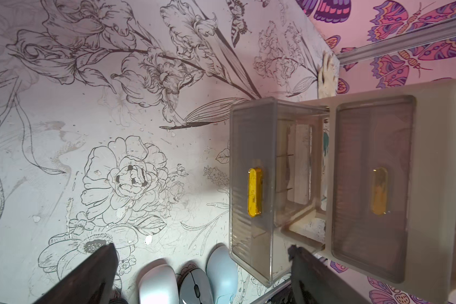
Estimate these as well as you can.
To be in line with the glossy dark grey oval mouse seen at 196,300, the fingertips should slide 10 mm left.
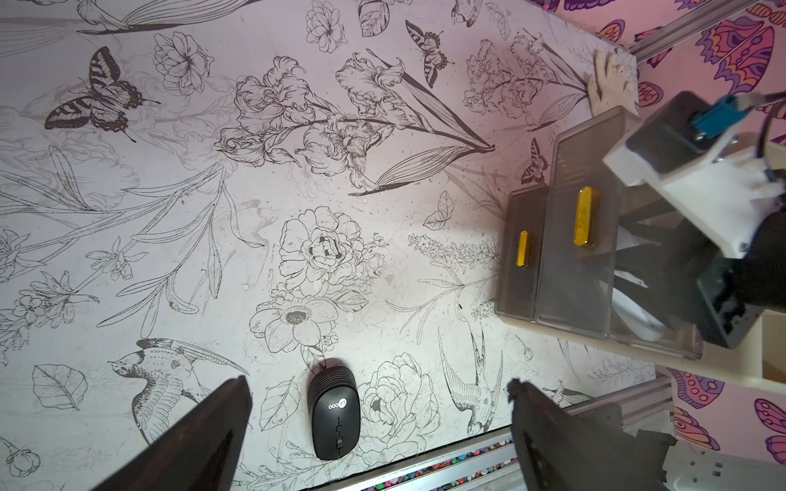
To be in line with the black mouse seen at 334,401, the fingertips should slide 51 mm left.
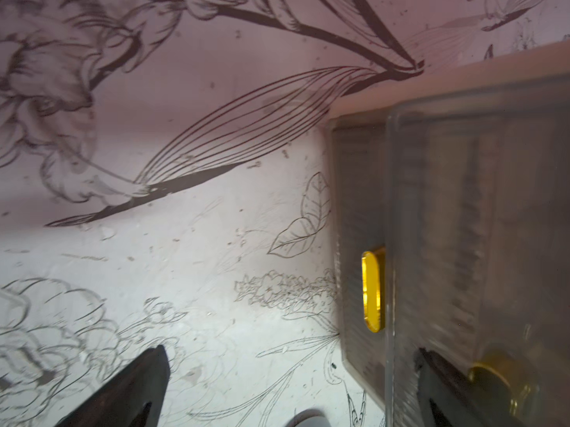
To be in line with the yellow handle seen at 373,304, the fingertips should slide 47 mm right.
